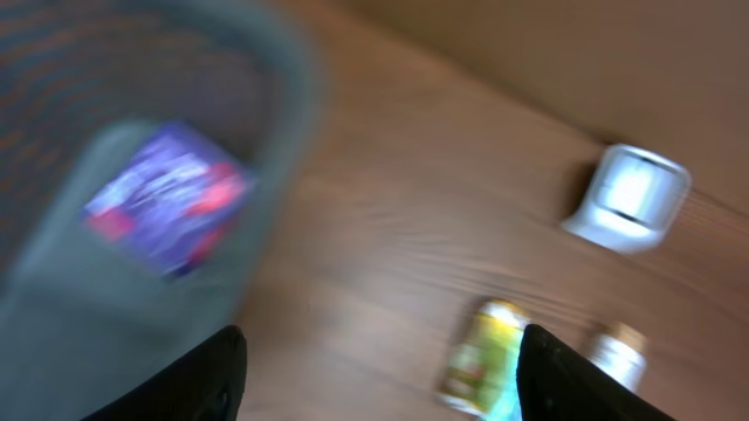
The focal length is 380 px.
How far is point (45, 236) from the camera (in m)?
0.421
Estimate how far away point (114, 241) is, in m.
0.434
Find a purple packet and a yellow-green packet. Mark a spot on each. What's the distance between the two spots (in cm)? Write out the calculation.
Purple packet: at (162, 209), depth ~ 39.4 cm
Yellow-green packet: at (480, 378), depth ~ 48.1 cm
Gap across the image ~ 41.5 cm
Depth gap = 48.1 - 39.4 = 8.7 cm
Straight-line distance = sqrt(gap across the image**2 + depth gap**2) = sqrt(41.5**2 + 8.7**2) = 42.4 cm
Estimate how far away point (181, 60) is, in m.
0.520
